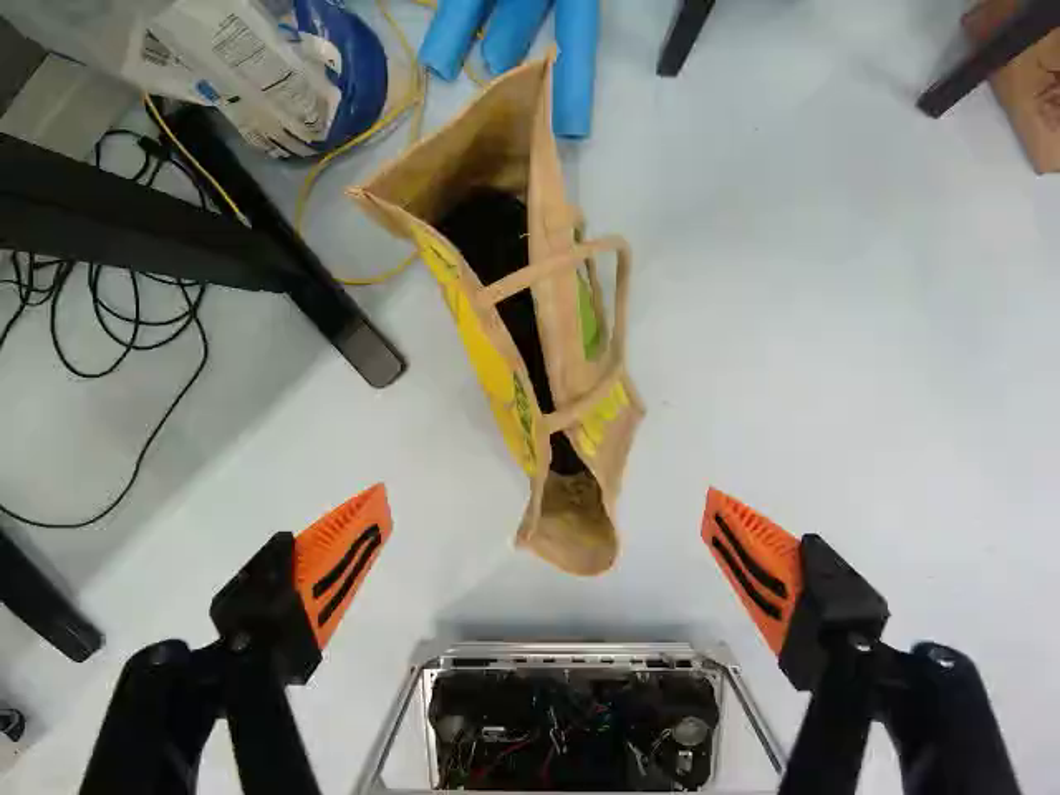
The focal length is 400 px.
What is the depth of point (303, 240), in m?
0.663
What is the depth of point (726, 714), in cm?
77.2
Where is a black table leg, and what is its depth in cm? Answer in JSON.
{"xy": [683, 42], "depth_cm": 54.4}
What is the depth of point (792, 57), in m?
0.604
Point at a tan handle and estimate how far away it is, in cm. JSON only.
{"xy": [535, 272], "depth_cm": 36.2}
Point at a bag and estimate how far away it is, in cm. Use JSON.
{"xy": [499, 148], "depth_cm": 40.9}
